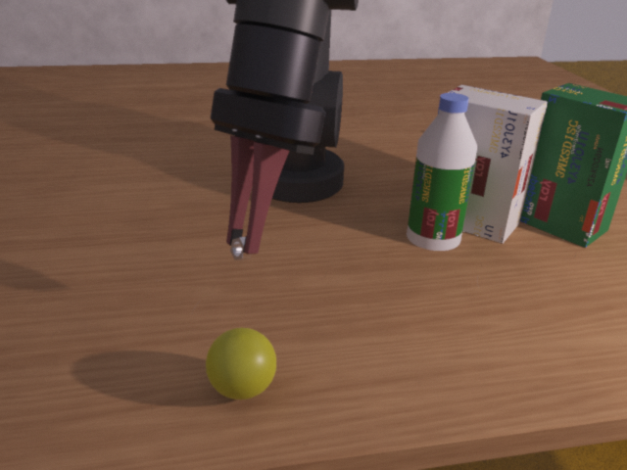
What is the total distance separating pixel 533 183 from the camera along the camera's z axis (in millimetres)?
721

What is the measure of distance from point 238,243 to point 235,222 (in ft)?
0.06

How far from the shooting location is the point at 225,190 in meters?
0.81

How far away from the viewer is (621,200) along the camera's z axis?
81.5 cm

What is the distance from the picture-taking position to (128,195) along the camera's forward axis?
31.05 inches

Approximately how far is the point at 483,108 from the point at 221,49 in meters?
0.90

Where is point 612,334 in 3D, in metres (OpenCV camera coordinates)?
(0.287, 0.095, 0.562)

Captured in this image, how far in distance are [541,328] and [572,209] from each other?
0.20 m

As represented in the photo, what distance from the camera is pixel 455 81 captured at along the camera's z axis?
1.32 metres

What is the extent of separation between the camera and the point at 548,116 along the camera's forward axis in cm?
67.8

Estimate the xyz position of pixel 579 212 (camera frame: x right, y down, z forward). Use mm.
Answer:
(313, -26, 689)

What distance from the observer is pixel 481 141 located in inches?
26.21

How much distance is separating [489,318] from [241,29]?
1.166 feet

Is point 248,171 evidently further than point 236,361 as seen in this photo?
Yes

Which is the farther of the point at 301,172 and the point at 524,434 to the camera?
the point at 301,172

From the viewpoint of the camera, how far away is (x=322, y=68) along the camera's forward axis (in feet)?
2.40

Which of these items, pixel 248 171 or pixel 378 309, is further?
pixel 378 309
